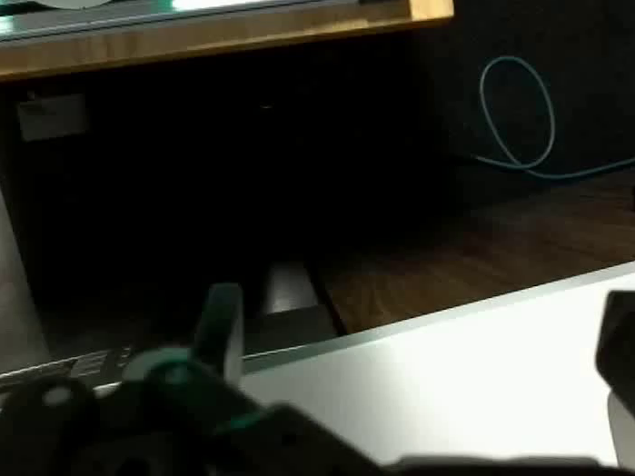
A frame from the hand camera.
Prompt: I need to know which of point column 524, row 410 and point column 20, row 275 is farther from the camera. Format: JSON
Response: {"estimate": "point column 20, row 275"}

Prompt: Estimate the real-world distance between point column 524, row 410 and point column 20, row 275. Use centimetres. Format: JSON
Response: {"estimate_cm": 105.3}

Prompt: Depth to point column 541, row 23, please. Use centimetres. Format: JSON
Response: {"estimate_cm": 136.3}

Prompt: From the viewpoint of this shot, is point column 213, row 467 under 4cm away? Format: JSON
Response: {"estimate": false}

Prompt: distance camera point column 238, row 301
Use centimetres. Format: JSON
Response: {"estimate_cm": 14.9}

